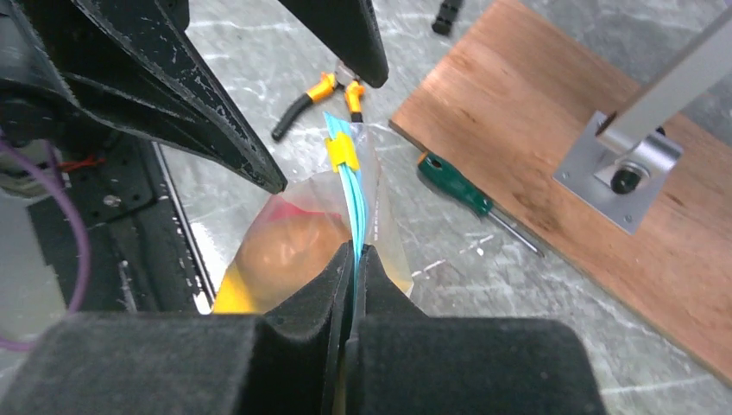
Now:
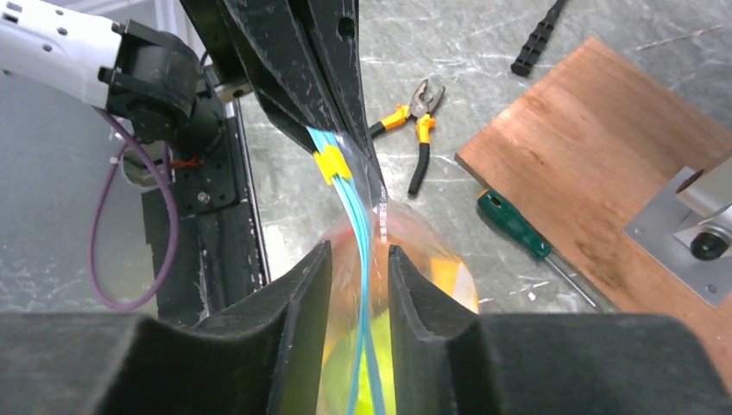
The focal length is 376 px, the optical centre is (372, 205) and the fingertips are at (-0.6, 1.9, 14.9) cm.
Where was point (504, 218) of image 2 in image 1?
[446, 179]
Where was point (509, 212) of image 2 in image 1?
[450, 172]
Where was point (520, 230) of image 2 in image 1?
[462, 189]
